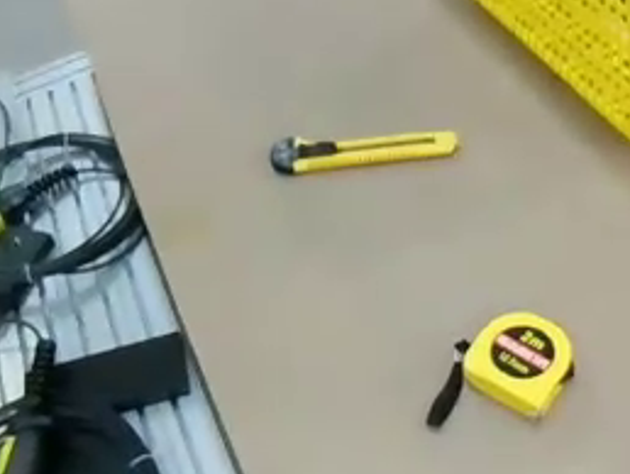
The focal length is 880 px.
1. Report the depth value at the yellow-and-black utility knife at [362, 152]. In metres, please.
0.676 metres.
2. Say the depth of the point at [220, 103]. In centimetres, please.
76.3 centimetres.
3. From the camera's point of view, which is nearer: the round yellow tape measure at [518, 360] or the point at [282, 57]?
The round yellow tape measure at [518, 360].
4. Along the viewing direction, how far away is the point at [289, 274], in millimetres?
619 millimetres.
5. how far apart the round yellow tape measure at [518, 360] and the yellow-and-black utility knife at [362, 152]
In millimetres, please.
229 millimetres.
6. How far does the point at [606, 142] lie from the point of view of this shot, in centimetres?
65.3 centimetres.
